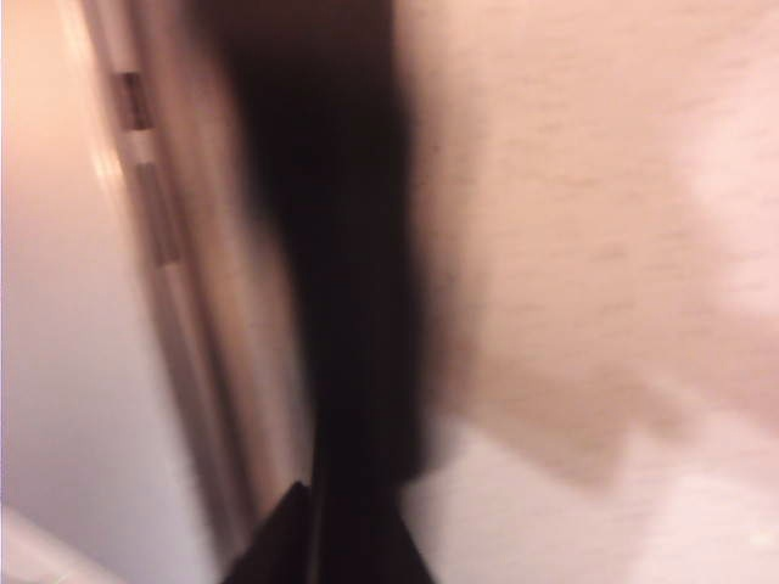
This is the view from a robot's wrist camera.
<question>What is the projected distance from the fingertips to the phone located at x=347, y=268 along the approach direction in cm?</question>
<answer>3.7 cm</answer>
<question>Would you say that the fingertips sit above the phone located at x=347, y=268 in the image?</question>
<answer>no</answer>
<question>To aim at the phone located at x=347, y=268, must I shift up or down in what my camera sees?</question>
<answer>up</answer>
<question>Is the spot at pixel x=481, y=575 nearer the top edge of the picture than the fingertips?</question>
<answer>no</answer>
